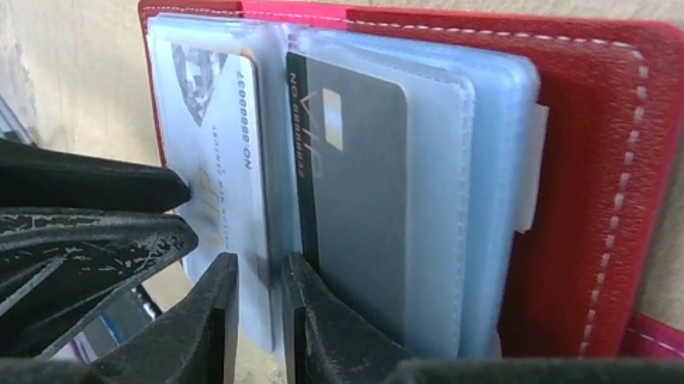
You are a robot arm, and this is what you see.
The distance from the fingertips to the red cover located at (615, 90) is 0.096m.
